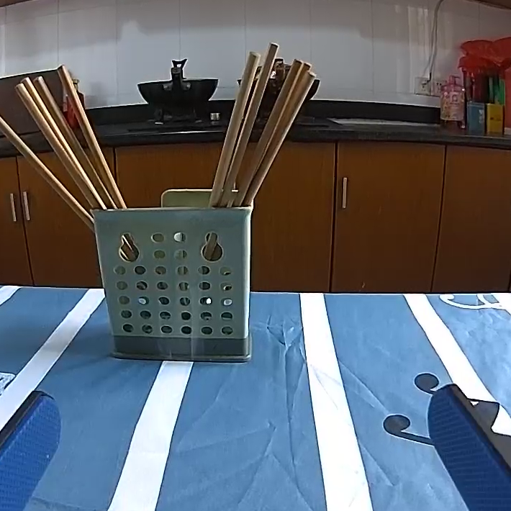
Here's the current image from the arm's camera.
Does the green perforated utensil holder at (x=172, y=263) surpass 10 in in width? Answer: No.
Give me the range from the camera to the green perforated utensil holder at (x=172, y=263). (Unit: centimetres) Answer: 35.8
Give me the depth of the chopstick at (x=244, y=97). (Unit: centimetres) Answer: 27.8
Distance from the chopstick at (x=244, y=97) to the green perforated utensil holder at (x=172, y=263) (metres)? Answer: 0.147
